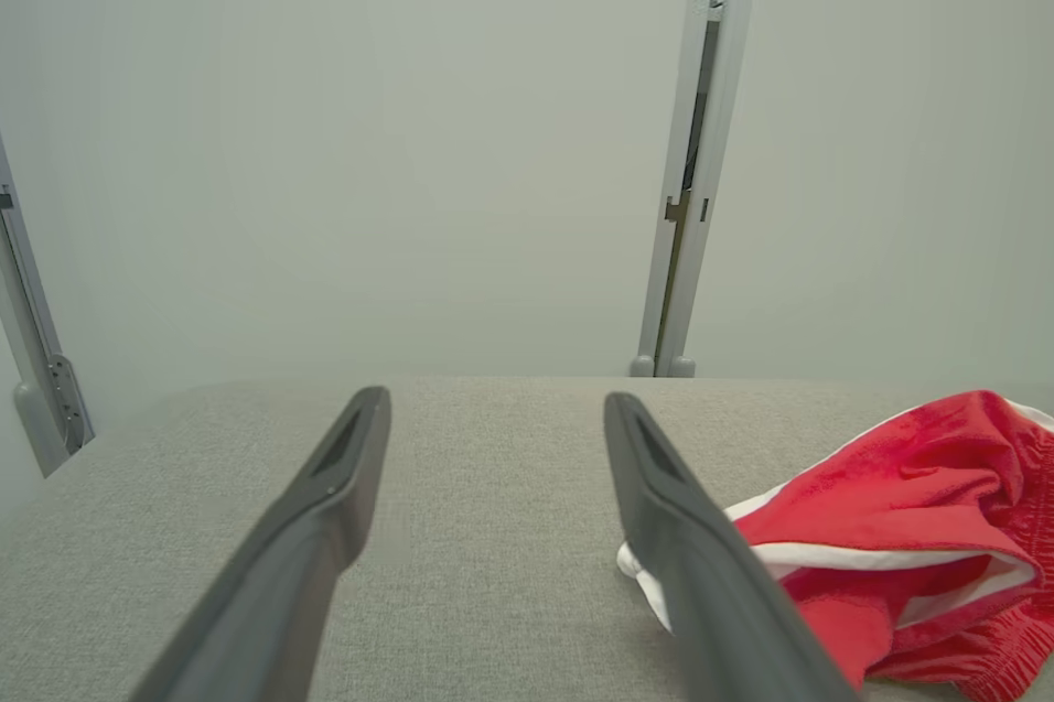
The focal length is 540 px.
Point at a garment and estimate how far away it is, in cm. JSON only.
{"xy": [909, 538], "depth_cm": 22.0}
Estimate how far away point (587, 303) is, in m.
0.891
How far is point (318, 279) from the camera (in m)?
0.853
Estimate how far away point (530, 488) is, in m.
0.360
